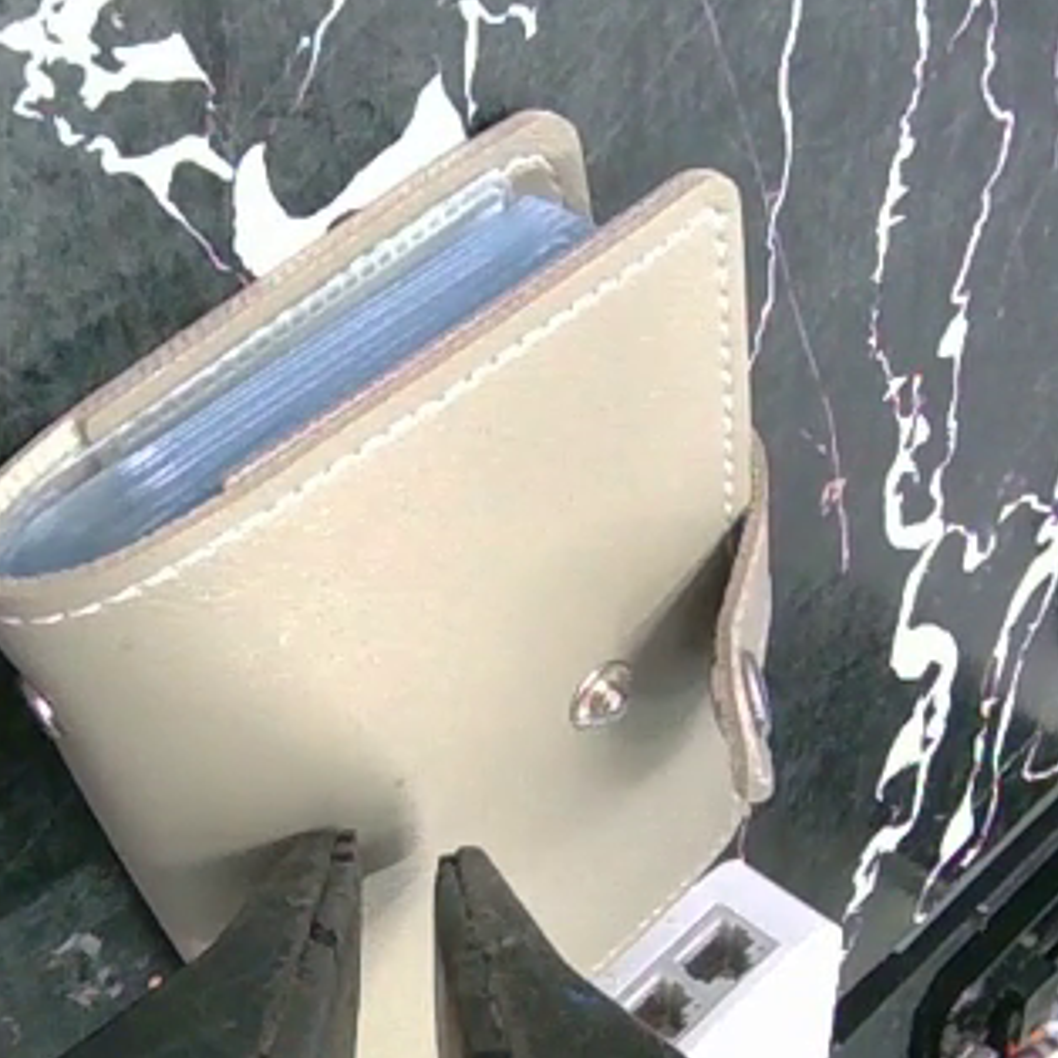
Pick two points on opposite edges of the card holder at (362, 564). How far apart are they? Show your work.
True size: about 7.7 cm
Edge pixels: (119, 855), (750, 417)
Size in pixels = sqrt((750 - 119)^2 + (855 - 417)^2) = 768 px
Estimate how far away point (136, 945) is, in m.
0.163
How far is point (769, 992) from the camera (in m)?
0.247
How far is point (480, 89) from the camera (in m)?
0.138
